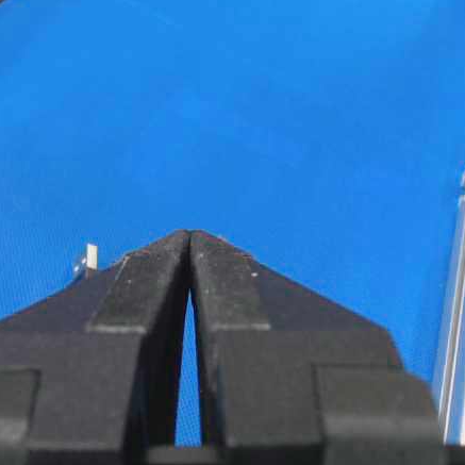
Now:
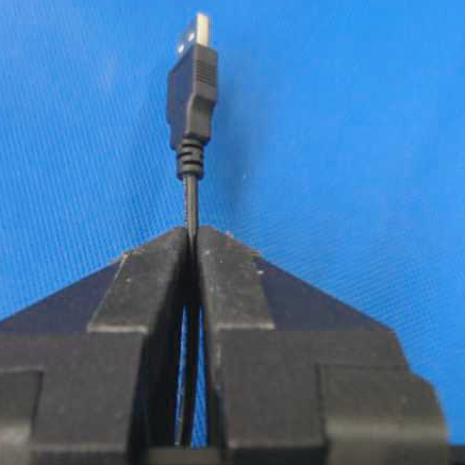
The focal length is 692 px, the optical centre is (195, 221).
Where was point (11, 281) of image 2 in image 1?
out of view
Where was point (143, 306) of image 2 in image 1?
on the gripper
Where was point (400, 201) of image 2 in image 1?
hidden
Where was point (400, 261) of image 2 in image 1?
hidden
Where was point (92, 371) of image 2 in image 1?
on the gripper
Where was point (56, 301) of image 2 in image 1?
on the gripper
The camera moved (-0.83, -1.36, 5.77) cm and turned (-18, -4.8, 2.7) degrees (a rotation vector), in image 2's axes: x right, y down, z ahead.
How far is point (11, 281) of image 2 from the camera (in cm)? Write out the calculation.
Same point in image 1: out of view, so can't triangulate
Depth by eye: about 17.8 cm
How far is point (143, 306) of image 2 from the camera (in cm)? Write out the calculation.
Same point in image 1: it moves with the camera, so can't triangulate
Depth by eye: about 9.6 cm
